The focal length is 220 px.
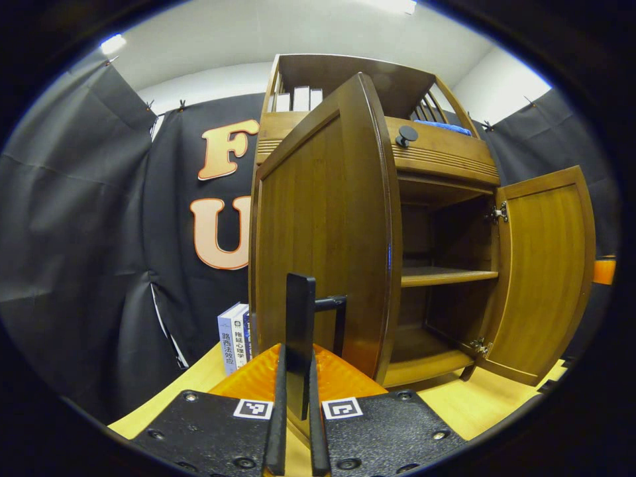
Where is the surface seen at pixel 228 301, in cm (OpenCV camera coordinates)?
(-35.7, 29.3, 77.1)

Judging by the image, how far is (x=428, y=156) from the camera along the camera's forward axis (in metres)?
0.36

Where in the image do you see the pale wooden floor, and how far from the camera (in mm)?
(186, 382), 353 mm

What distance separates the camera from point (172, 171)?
749 millimetres

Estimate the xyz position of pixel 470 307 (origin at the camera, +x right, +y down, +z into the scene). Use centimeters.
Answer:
(43.9, 21.7, 46.0)

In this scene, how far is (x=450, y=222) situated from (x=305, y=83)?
0.78m

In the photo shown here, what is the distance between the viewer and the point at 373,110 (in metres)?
0.14

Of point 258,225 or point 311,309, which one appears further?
point 258,225

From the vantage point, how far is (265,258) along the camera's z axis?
303mm

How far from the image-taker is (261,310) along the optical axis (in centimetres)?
30.9

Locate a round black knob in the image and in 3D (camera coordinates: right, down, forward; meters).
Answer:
(406, 134), at (0.170, -0.219, 0.328)

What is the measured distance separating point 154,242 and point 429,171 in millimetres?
979

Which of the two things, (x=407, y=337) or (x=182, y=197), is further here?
(x=182, y=197)

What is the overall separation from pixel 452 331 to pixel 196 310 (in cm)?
100.7

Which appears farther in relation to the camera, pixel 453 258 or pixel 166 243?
pixel 166 243

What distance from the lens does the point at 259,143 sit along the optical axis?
1.152ft

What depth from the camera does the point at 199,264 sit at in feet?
2.51

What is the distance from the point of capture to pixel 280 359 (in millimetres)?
110

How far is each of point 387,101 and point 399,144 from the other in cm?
59.5

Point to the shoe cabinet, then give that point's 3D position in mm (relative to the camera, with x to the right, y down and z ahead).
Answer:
(439, 149), at (265, -215, 364)
